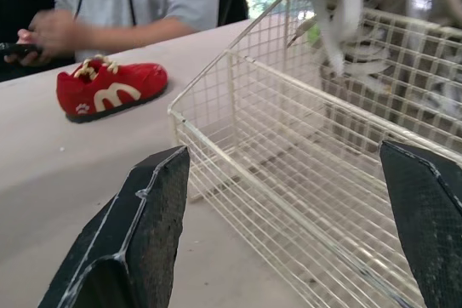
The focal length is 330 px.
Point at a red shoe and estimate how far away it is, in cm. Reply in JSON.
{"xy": [103, 88], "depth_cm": 44.4}
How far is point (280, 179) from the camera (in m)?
0.341
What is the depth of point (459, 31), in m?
0.206
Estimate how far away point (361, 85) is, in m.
0.285
